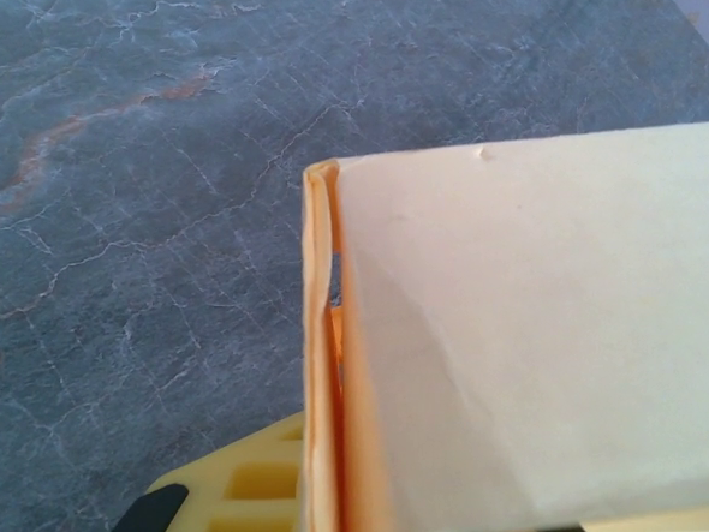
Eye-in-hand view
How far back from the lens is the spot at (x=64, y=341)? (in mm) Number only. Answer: 128
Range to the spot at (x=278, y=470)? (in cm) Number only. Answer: 7.1
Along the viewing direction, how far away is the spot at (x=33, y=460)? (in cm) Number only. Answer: 11.4
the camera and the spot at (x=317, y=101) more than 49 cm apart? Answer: no
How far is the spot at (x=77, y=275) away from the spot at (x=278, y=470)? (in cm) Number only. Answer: 10.0
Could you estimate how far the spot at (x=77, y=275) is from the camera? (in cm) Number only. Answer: 13.7
